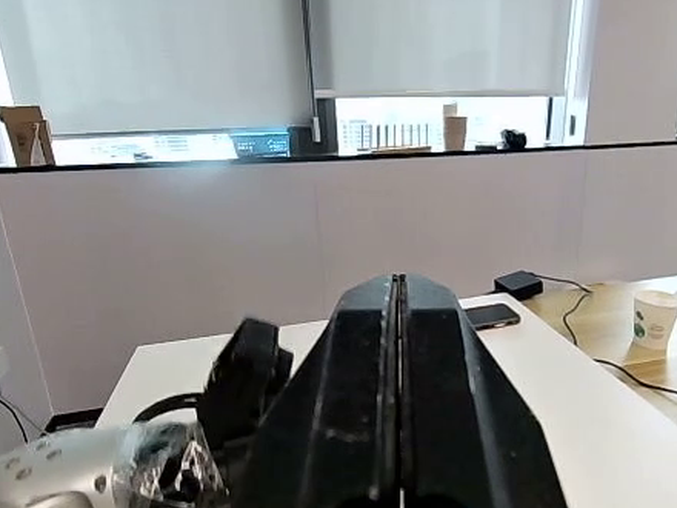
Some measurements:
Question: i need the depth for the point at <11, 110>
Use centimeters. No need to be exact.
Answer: 152 centimeters

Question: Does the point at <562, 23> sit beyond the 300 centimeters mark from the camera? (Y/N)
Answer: N

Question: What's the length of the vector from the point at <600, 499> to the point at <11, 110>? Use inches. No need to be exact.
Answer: 69 inches

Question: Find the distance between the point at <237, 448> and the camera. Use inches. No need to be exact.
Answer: 9 inches

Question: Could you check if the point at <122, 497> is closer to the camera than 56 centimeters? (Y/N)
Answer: Y

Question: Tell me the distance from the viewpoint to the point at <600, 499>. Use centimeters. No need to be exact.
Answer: 43 centimeters

